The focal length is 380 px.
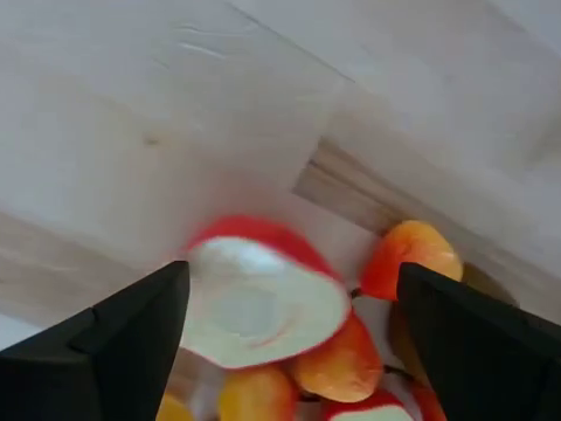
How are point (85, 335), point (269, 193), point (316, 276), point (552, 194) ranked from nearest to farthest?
1. point (85, 335)
2. point (316, 276)
3. point (269, 193)
4. point (552, 194)

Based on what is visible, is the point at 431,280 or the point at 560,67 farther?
the point at 560,67

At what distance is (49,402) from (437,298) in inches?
3.02

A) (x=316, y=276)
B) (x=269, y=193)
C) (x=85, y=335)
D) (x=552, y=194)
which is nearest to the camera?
(x=85, y=335)

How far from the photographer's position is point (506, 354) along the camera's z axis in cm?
6.8

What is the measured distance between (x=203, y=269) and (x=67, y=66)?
7.6cm

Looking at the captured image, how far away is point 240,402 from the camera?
0.458ft

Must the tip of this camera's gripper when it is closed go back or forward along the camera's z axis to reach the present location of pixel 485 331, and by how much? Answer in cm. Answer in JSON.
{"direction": "back", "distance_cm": 3.7}

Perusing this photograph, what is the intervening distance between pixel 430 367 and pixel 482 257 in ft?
0.291

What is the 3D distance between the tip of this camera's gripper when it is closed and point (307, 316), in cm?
2.1

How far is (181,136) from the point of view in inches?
4.99

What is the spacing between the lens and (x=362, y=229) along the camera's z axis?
0.490 feet

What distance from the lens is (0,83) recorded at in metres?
0.112

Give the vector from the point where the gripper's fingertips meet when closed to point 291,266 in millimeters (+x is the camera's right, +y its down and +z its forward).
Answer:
(-2, -3, 4)

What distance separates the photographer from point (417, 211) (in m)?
0.151

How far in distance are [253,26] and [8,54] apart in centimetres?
7.5

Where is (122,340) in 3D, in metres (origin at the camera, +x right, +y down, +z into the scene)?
(-0.028, 0.023, 0.065)

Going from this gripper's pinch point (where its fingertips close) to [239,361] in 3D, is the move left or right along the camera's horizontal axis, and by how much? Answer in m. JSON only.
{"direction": "left", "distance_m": 0.019}

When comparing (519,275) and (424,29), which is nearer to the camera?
(424,29)

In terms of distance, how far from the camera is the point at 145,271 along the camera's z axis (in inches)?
5.50

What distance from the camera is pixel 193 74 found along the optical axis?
0.121 metres

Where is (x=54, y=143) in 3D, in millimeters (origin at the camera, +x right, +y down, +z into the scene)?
(-74, -22, 120)

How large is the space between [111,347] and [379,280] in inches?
4.02

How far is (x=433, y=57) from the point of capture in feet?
0.437

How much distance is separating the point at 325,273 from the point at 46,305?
10.5 centimetres

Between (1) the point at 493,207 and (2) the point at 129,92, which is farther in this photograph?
(1) the point at 493,207

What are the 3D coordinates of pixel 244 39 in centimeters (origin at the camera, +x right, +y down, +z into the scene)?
(-1.1, -5.4, 12.1)
